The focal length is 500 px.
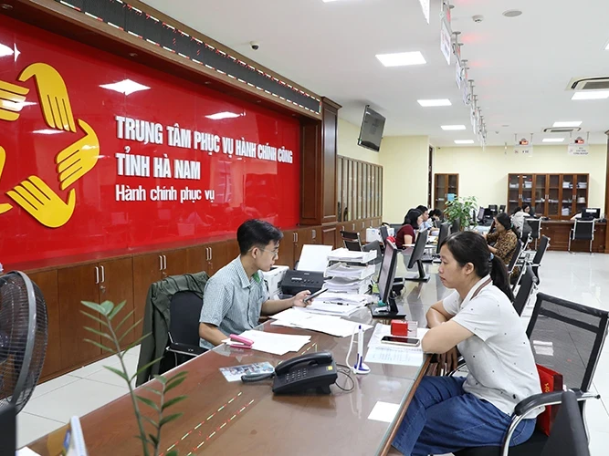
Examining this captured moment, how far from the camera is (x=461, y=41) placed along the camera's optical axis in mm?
5836

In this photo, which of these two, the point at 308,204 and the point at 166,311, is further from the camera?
the point at 308,204

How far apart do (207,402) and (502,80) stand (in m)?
7.48

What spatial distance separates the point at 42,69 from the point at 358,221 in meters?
8.49

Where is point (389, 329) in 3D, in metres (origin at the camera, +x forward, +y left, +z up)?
(2.70, -0.46, -0.55)

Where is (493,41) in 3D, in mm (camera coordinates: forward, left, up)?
(5820, -2204, 2178)

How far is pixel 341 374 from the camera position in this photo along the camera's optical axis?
2.01 metres

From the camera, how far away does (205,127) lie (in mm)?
6343

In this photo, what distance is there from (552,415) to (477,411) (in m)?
0.30

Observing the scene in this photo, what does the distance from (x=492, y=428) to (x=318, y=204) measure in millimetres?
7258

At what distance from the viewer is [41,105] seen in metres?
4.11

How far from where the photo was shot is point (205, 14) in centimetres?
500

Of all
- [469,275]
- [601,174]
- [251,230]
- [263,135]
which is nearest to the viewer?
[469,275]

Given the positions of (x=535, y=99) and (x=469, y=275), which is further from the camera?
(x=535, y=99)

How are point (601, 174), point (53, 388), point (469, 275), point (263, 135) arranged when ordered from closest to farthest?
point (469, 275) → point (53, 388) → point (263, 135) → point (601, 174)

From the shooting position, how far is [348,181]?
11.3m

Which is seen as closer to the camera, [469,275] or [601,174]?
[469,275]

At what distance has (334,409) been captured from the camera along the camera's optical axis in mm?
1674

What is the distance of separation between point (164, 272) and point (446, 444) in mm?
3587

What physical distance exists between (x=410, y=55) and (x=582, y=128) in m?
8.61

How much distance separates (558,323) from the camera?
7.84 ft

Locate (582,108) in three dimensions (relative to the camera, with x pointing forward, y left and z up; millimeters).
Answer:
(10081, -5598, 2403)

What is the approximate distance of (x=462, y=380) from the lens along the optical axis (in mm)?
2412
